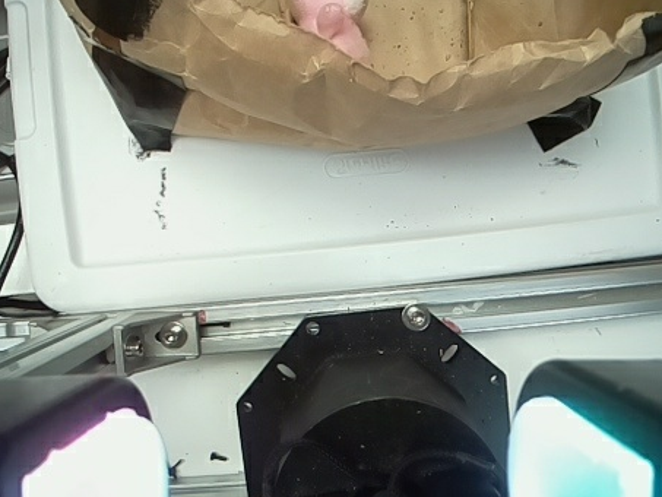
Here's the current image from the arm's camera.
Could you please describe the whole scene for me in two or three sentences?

A crumpled brown paper container with a soft-looking pink item inside sits on a white plastic surface, with black tape visible near its edges. Below it, metal rails joined by a bracket run across the view. A black octagonal plate with a round part is at the bottom centre, between two dark gripper fingers with brightly lit pads, one pinkish and one cyan.

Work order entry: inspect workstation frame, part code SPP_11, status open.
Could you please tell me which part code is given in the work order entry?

The part code is SPP_11.

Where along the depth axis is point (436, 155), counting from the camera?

282 millimetres

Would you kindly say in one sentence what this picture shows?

It is a robot gripper's view of a workspace with a brown paper-lined container on a white plastic surface, metal framing and a black mounted part.

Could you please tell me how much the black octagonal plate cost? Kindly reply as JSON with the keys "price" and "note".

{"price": null, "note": "The price cannot be told from the photo."}

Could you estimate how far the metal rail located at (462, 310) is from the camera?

284 millimetres

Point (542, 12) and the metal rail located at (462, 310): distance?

175 millimetres

